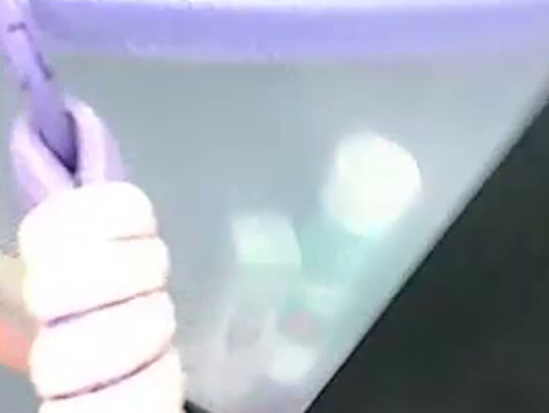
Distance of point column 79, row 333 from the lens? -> 10.2 centimeters.
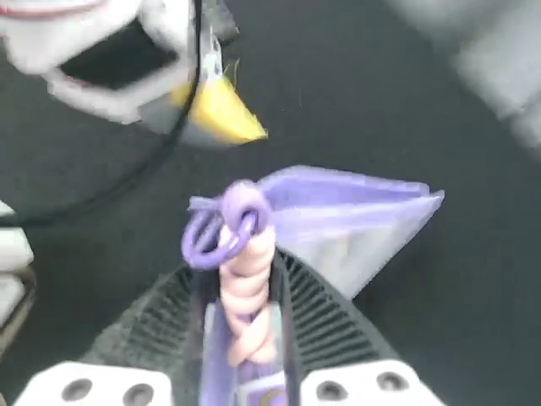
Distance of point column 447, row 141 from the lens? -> 35.8 centimeters.
